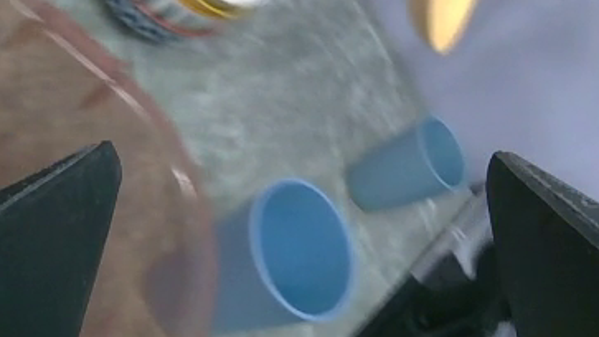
- Check the length of the blue cup at column 416, row 166. (Unit: inches)
- It's about 4.7 inches long.
- To grasp the blue cup at column 416, row 166, what opening width is needed (inches)?
- It's about 2.5 inches across.
